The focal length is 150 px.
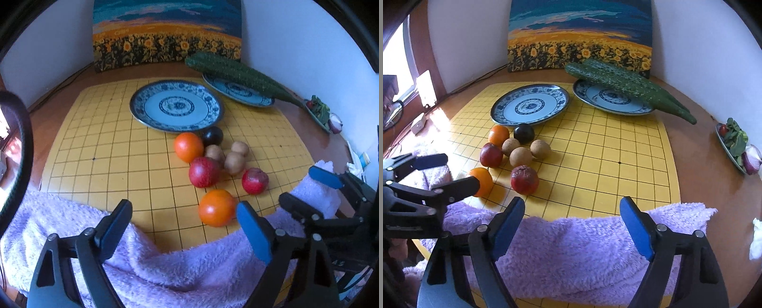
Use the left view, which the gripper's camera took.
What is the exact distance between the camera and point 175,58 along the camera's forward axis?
357mm

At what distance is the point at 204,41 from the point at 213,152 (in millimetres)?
417

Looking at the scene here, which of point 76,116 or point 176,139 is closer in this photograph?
point 176,139

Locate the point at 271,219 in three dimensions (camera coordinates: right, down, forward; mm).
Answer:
(88, 57, 115)

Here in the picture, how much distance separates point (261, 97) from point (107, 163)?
335 mm

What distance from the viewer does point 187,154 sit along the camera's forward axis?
5.88 inches

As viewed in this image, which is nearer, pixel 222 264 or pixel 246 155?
pixel 222 264

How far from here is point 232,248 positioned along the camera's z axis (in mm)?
105

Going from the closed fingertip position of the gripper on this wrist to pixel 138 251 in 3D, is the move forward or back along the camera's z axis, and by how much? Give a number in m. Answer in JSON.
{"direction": "back", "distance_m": 0.038}

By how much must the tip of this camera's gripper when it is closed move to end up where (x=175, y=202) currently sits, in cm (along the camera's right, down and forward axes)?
(-0.7, 0.6, 1.0)

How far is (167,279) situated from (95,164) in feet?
0.479

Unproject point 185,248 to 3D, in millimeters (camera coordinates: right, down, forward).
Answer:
(2, 79, 116)

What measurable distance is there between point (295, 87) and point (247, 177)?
552mm

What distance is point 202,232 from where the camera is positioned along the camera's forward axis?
0.413 ft

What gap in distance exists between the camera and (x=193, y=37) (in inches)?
12.76

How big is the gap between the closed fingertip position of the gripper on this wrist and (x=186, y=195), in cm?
1.5

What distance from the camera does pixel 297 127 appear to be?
255 millimetres

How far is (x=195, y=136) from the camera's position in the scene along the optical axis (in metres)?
0.154

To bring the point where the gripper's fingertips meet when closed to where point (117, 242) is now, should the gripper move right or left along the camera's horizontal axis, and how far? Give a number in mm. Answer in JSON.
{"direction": "left", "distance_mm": 42}

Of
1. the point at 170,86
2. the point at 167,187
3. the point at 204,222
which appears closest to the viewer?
the point at 204,222

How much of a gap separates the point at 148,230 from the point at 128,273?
1.84 inches

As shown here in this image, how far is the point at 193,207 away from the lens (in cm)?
13.9

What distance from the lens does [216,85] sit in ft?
0.902

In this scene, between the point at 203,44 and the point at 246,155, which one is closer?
the point at 246,155

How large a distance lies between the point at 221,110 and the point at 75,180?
22.5 centimetres

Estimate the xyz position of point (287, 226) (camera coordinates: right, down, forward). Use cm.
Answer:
(10.6, 6.5, 10.8)

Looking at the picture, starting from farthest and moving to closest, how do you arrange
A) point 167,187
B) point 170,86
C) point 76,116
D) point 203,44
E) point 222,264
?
point 203,44 → point 170,86 → point 76,116 → point 167,187 → point 222,264
